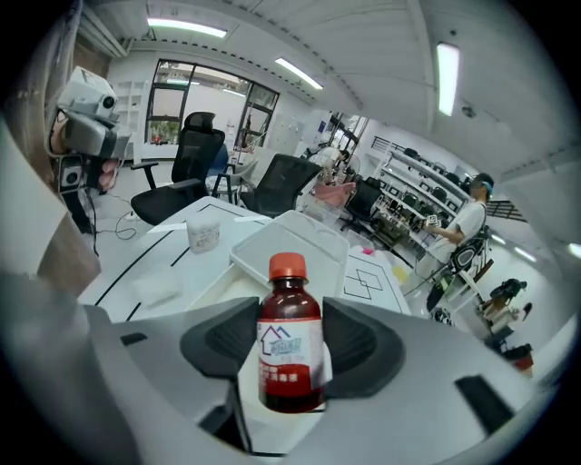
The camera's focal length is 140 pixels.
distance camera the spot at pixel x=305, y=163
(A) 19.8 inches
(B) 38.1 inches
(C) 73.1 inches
B
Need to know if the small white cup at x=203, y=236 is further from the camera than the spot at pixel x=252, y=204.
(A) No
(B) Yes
A
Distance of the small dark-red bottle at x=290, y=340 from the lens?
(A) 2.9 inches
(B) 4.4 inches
A
